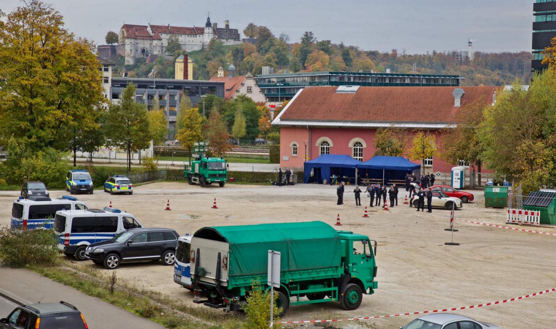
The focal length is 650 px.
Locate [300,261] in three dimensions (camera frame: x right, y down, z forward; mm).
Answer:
(548, 2410, 16250)

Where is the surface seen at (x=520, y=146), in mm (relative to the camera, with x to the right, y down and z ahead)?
(15041, -1114, 40562)

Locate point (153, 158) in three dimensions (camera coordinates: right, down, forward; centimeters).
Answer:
(-1111, -52, 5831)

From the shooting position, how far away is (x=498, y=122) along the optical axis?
42.8 m

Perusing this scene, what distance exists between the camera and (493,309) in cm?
1736

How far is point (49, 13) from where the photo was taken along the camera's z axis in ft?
175

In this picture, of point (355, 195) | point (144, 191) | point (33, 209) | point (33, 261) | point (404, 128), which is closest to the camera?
point (33, 261)

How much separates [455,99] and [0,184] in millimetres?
41158

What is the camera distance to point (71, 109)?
54000 mm

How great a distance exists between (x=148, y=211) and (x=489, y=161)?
76.6 feet

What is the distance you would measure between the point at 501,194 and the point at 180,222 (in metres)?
20.8

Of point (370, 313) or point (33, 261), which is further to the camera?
point (33, 261)

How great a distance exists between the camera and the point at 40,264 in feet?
70.3

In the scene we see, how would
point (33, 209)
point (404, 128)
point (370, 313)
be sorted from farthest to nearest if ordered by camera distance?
point (404, 128), point (33, 209), point (370, 313)

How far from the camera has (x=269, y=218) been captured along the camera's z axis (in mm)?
34188

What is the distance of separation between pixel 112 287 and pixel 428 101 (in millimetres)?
51068

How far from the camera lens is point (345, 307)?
1698 centimetres

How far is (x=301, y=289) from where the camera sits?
54.1 feet

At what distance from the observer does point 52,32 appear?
2099 inches

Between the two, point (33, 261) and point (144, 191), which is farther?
point (144, 191)

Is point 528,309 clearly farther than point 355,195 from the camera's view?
No

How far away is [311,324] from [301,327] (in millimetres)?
377

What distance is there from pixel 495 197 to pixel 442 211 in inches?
158
